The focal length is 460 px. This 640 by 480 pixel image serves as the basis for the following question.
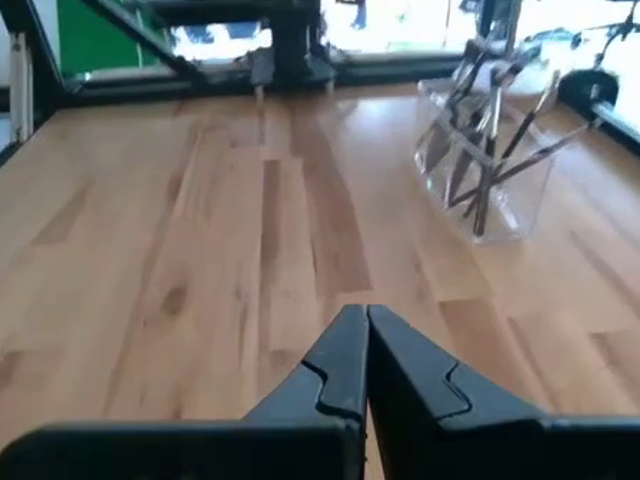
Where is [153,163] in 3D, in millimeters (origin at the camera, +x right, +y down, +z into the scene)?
(-193, -89, 540)

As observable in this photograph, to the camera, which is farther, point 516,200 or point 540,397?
point 516,200

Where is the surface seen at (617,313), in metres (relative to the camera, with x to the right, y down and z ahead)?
(0.211, 0.052, 0.323)

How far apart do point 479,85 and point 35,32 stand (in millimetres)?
583

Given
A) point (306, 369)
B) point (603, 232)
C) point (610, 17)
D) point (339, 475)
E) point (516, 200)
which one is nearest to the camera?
point (339, 475)

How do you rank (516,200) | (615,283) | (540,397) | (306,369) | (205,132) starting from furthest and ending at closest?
(205,132) → (516,200) → (615,283) → (540,397) → (306,369)

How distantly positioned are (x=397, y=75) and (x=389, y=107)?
3.97 inches

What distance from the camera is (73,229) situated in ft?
1.444

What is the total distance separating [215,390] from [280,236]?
16.3cm

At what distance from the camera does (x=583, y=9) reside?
3449 millimetres

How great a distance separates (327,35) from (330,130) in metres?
0.204

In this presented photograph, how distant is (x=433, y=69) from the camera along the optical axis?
71.6 cm

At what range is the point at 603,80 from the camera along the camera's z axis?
0.611m

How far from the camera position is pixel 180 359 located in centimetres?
31.1

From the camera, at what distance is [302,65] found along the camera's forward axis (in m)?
0.694

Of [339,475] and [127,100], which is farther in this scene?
[127,100]

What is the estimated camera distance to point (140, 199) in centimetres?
47.7

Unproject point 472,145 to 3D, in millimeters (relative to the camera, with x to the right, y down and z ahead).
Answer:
(130, -81, 394)

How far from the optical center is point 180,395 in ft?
0.945

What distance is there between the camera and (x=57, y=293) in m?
0.369

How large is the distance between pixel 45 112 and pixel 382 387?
2.467 feet

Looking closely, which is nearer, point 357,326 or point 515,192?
point 357,326

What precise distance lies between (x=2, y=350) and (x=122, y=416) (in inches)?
4.62
